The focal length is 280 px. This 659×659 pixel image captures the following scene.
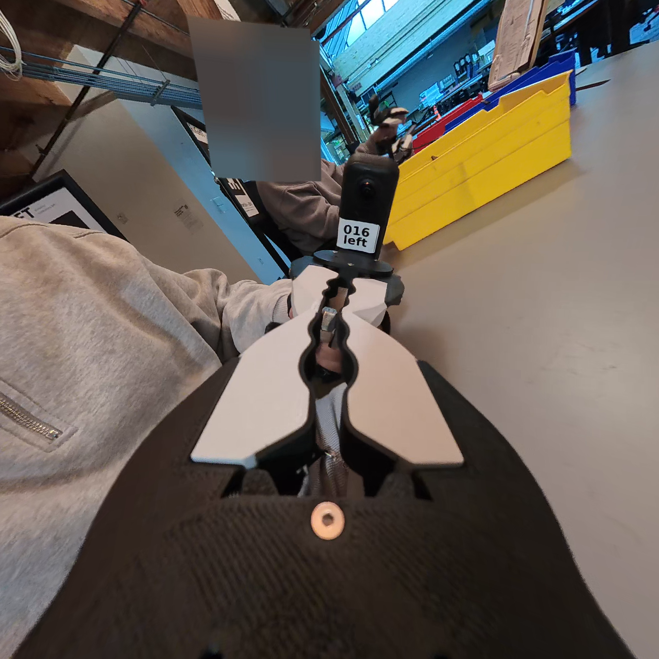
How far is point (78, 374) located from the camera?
0.230m

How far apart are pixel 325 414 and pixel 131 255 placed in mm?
277

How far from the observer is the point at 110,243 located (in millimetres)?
309

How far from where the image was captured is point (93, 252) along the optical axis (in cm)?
28.3

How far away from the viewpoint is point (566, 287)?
223 millimetres

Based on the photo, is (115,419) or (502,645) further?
(115,419)

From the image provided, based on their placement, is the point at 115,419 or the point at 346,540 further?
the point at 115,419

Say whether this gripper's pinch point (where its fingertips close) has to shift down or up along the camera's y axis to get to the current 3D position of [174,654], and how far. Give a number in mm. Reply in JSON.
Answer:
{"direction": "down", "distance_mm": 50}

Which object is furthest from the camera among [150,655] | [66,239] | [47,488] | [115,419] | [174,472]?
[66,239]

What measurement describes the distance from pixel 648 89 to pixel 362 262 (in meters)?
0.606

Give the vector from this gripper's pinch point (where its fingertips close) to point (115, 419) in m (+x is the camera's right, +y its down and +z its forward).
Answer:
(-0.180, 0.083, 0.088)

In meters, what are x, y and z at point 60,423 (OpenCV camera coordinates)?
(-0.202, 0.071, 0.207)

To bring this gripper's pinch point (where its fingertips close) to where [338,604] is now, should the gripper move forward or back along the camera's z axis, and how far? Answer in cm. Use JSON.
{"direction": "back", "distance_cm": 10.4}

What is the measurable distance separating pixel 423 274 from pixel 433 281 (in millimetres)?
32

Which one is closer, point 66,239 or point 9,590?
point 9,590

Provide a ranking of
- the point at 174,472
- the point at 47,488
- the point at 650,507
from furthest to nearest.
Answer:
the point at 47,488, the point at 650,507, the point at 174,472

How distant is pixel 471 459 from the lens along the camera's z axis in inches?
2.58

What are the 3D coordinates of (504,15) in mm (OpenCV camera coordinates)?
(617, -1106, 974)

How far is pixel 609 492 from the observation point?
12.2 centimetres

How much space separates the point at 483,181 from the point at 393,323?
0.286 m

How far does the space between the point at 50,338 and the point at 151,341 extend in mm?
75

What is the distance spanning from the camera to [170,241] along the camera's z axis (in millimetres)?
3821

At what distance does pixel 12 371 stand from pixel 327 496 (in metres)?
0.248

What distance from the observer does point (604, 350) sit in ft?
0.556

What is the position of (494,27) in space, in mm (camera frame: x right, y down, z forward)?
(2827, -5175, 4739)

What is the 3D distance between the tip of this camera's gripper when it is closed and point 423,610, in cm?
11.6

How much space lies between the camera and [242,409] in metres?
0.076
